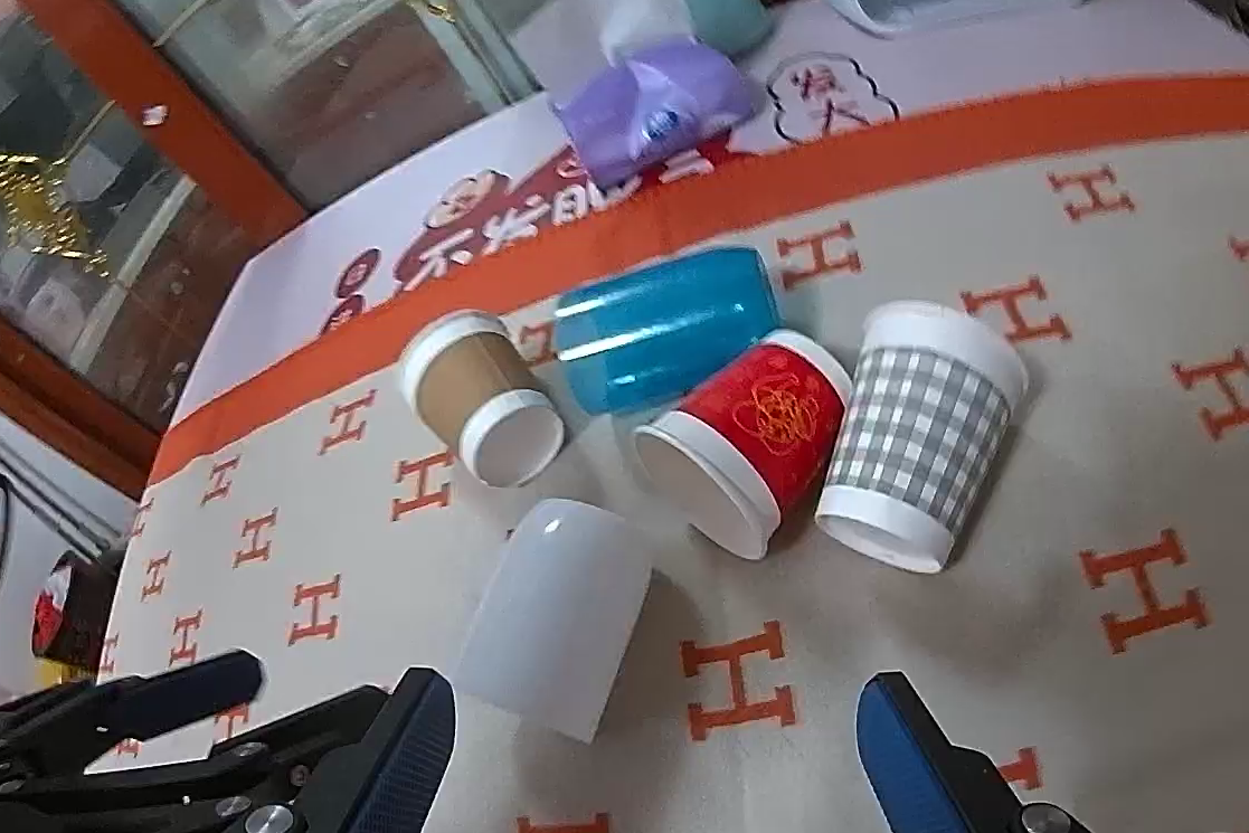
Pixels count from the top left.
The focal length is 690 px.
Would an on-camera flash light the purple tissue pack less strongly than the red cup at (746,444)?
yes

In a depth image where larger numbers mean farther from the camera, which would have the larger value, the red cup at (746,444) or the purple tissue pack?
the purple tissue pack

